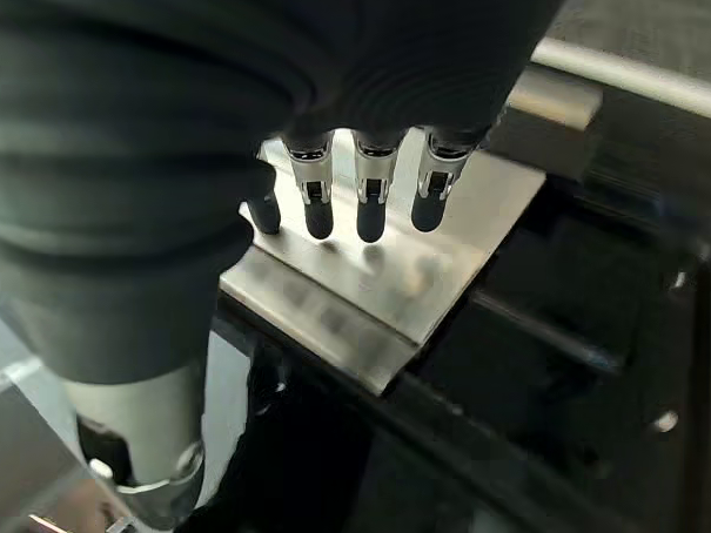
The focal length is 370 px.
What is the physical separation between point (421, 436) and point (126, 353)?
0.12m

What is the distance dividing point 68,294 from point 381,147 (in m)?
0.10

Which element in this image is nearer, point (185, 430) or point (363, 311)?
point (185, 430)

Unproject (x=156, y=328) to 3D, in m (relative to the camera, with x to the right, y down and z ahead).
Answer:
(-0.032, 0.010, 0.059)

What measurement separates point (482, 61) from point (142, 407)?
94 mm

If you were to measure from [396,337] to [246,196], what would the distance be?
0.10 metres

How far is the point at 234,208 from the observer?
6.0cm

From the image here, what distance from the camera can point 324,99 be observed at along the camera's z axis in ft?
0.25

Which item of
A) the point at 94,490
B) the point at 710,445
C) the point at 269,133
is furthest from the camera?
the point at 710,445

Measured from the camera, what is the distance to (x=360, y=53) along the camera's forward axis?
0.225 feet

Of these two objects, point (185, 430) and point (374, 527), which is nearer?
point (185, 430)

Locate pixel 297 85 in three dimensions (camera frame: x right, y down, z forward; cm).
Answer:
(-1.0, -3.1, 6.6)

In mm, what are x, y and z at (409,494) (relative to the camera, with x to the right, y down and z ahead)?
(20, 87, 136)

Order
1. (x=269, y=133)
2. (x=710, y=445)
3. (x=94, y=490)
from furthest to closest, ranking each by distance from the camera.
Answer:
(x=710, y=445) > (x=94, y=490) > (x=269, y=133)

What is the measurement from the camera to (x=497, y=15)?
0.07 meters

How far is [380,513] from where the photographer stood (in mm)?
132

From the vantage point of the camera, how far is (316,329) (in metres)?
0.15

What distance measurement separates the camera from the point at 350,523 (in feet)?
0.41

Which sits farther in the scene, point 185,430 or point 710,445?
point 710,445

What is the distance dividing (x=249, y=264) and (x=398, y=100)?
112 millimetres

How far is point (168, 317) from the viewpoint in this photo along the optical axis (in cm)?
5.8

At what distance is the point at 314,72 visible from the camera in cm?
6.6
